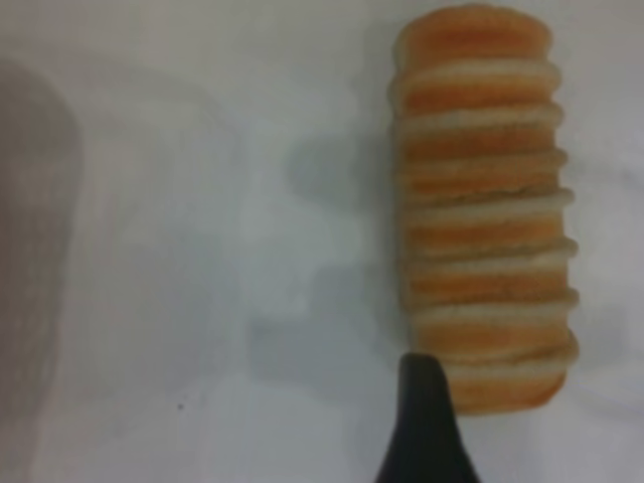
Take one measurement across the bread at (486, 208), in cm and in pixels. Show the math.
Real span: about 6.1 cm
Edge pixels: (395, 213), (568, 204)
Apparent span = sqrt((568 - 395)^2 + (213 - 204)^2) = 173 px
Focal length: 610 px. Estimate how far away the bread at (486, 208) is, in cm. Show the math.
Distance from the camera = focal length * real span / apparent span = 610 * 6.1 / 173 = 21.5 cm
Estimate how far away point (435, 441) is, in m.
0.092
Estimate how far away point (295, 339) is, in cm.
24.6
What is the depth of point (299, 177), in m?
0.245
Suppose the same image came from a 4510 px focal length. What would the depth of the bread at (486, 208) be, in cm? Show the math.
Distance from the camera = focal length * real span / apparent span = 4510 * 6.1 / 173 = 159.0 cm
